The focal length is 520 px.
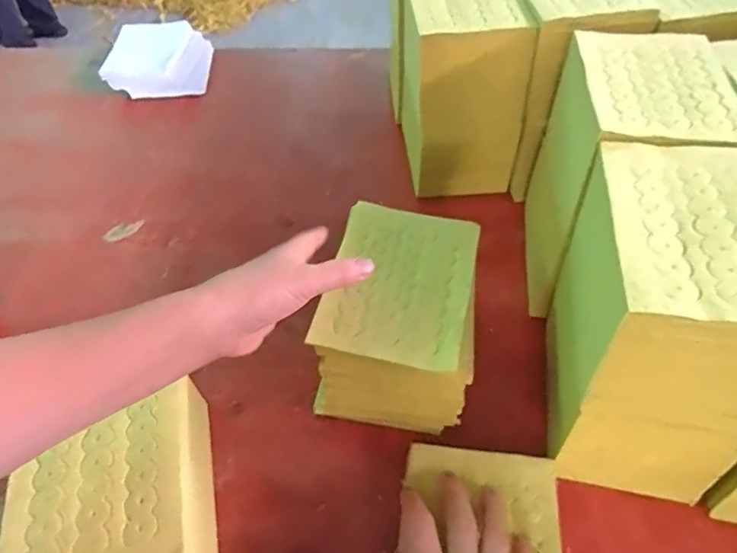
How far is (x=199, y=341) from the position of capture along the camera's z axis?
33.5cm

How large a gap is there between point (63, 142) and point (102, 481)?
58.7 centimetres

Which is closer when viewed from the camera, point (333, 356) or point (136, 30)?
point (333, 356)

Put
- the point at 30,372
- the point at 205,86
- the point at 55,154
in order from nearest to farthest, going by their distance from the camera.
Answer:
the point at 30,372, the point at 55,154, the point at 205,86

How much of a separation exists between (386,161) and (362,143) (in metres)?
0.042

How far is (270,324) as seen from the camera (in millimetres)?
373

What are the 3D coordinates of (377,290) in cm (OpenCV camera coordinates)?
(0.7, 1.2, 43.2)

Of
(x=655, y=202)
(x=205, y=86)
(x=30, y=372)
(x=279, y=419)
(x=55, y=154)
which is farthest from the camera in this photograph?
(x=205, y=86)

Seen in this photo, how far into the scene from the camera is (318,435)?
47.6cm

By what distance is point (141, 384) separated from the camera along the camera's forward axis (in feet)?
1.065

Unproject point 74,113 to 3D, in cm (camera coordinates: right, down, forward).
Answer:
(-44.8, -24.9, 78.7)

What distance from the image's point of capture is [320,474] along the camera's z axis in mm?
457

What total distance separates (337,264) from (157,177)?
44.8 centimetres

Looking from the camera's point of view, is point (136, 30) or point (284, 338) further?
point (136, 30)

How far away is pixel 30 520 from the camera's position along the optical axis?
343 millimetres

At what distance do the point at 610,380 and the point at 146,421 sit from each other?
330 mm

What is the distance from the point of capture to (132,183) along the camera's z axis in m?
0.723

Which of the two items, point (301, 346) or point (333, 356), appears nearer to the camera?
point (333, 356)

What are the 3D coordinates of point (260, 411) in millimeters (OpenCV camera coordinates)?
(-103, 128, 489)

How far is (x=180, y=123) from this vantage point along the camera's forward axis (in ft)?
2.615

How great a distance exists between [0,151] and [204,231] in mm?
369

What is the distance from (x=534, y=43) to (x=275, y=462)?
0.477 m

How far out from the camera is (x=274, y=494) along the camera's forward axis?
0.450 meters
